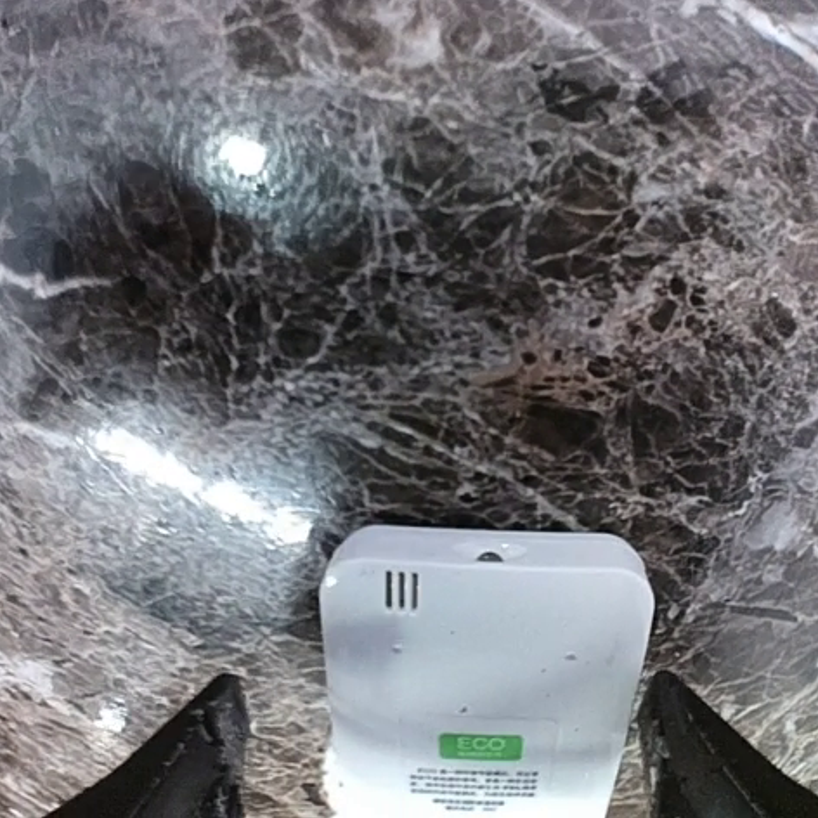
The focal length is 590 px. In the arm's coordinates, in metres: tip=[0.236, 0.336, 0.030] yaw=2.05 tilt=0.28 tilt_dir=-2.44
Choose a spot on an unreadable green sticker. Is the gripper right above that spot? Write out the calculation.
Unreadable green sticker: pixel (454, 747)
Going straight down, the gripper lands at: (443, 708)
Error right in the picture ≈ 0.002 m
Error up in the picture ≈ -0.009 m
Picture right, in the arm's axes = (cos(yaw), sin(yaw)) = (cos(2.05), sin(2.05)) = (-0.461, 0.887)
Picture up, in the arm's axes = (-sin(yaw), cos(yaw)) = (-0.887, -0.461)
Move = error right * picture right + error up * picture up = 0.002 * (-0.461, 0.887) + (-0.009) * (-0.887, -0.461) = (0.007, 0.006) m
Target = tip + move = (0.236, 0.336) + (0.007, 0.006) = (0.243, 0.342) m
Distance to move = sqrt(0.007^2 + 0.006^2) = 0.009 m
Lined up (within 0.02 m)? 0.009 < 0.02, so yes
